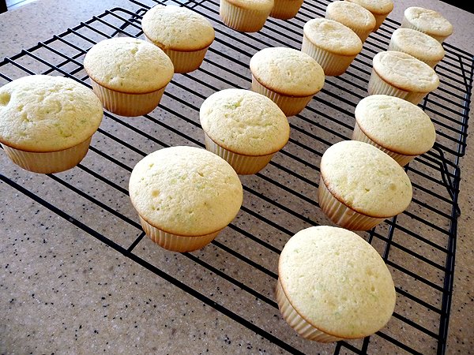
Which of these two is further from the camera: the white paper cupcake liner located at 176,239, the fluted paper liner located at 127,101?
fluted paper liner
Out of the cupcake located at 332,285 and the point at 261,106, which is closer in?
cupcake located at 332,285
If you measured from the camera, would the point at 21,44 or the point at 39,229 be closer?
point at 39,229
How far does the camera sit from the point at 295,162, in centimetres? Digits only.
49.4
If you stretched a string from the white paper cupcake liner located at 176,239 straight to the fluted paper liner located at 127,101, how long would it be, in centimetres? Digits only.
13.1
